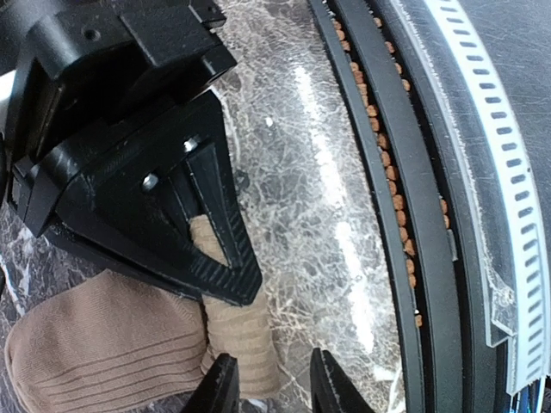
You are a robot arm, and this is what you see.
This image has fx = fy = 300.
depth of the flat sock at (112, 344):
12.3 centimeters
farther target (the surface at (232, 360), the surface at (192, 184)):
The surface at (192, 184)
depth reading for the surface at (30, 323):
11.9 centimeters
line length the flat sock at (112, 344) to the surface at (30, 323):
5.6 centimeters
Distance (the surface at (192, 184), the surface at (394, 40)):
15.2 centimeters
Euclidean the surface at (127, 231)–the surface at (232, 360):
5.3 centimeters
